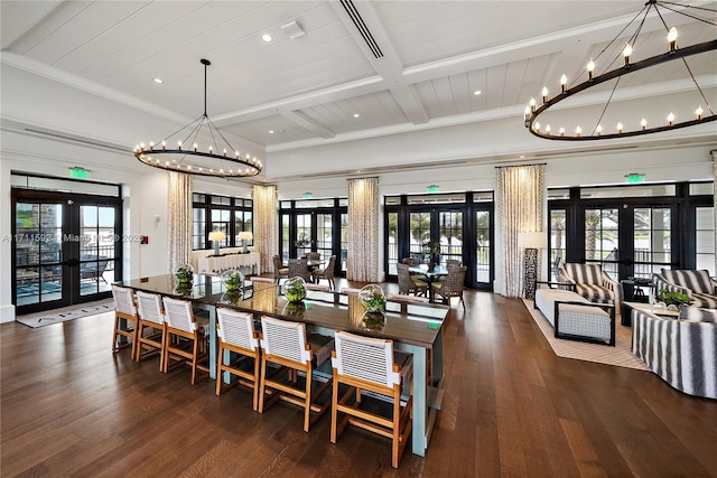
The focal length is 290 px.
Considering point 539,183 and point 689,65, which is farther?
point 539,183

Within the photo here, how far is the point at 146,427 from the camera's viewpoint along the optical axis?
238 centimetres

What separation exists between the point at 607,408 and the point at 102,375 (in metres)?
5.17

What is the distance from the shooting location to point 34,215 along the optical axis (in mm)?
5324

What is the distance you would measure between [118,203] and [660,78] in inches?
420

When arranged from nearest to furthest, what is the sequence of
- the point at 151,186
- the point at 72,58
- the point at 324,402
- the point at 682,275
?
the point at 324,402, the point at 72,58, the point at 682,275, the point at 151,186

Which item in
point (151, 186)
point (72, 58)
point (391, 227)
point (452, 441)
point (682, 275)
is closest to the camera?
point (452, 441)

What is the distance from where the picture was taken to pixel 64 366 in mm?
3354

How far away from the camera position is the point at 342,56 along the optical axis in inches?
155

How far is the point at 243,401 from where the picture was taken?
2773 millimetres

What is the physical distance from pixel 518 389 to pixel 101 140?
764cm

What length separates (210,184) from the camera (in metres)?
8.40

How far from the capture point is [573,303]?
169 inches

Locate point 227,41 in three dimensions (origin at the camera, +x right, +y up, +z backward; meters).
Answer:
(-1.66, 2.50, -3.65)

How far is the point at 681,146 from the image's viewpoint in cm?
573

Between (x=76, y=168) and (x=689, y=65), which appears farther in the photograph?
(x=76, y=168)

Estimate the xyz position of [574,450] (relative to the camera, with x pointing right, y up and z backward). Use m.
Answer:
(1.63, -1.60, -2.17)

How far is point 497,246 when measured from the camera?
288 inches

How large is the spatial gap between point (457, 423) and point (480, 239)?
5989 mm

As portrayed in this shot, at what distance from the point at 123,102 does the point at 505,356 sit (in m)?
7.48

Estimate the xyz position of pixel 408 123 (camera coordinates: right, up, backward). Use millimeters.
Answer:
(1156, 2676, -6664)

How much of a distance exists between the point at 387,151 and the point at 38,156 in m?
6.86

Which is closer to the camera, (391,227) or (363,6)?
(363,6)
